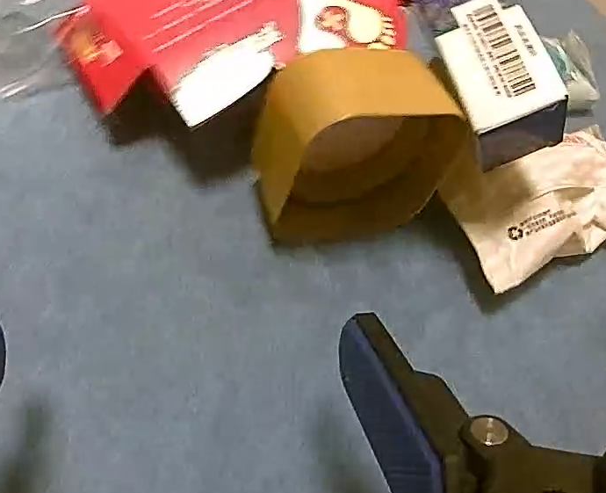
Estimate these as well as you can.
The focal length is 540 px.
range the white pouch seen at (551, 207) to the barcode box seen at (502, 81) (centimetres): 6.8
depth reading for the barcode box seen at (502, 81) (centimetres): 16.4
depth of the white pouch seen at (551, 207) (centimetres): 20.7
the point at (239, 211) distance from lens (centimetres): 19.5
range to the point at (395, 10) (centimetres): 19.7
